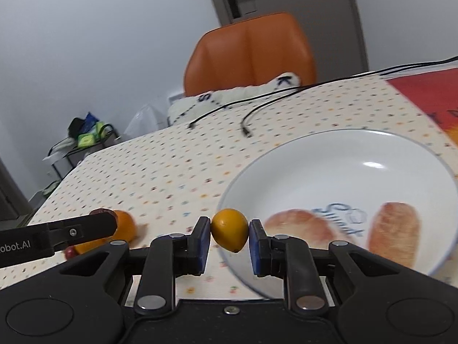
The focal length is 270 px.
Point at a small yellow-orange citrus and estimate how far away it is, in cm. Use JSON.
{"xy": [229, 228], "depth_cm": 12.5}
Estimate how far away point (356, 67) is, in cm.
159.5
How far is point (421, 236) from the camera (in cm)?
16.4
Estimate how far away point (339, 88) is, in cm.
47.3
